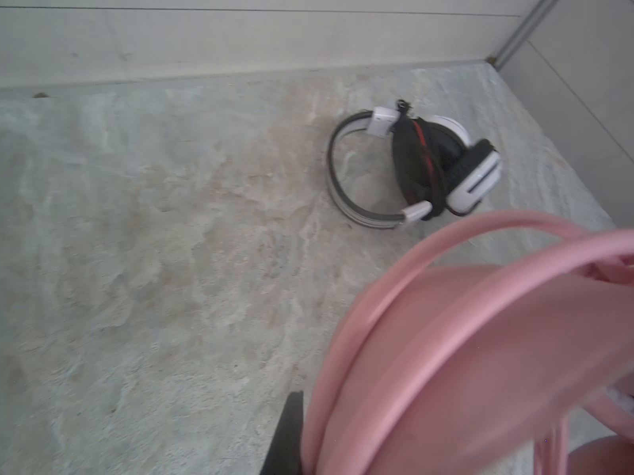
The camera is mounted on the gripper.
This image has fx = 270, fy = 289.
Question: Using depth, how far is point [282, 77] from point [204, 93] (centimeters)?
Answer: 13.4 cm

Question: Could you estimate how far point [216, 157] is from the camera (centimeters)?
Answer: 36.2 cm

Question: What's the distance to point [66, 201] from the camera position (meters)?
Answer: 0.289 m

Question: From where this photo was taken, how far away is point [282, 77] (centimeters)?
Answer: 46.1 cm

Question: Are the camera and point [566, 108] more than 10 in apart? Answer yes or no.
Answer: yes

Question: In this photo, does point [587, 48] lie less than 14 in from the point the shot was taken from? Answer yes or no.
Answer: no

